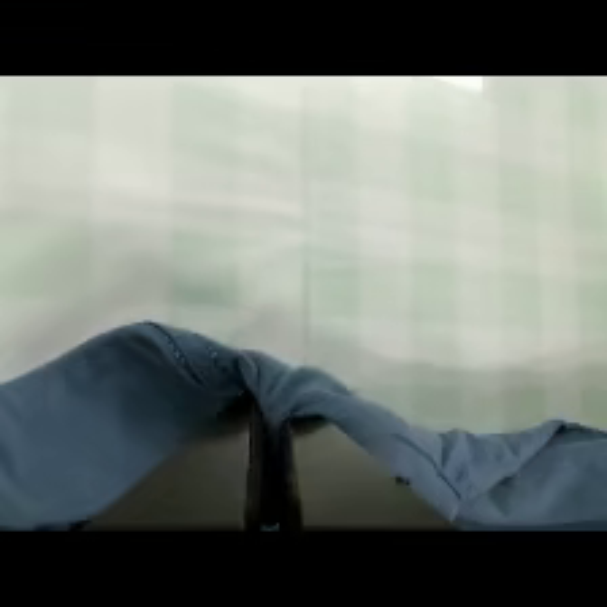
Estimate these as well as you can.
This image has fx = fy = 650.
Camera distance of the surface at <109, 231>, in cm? Looks like 32.5cm.
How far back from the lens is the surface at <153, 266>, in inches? That's 13.1in.
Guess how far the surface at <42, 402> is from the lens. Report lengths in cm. Its depth is about 29.1cm.
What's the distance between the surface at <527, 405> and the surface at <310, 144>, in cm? 23.1cm
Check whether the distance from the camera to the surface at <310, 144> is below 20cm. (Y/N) N.
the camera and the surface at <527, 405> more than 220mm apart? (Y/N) Y.
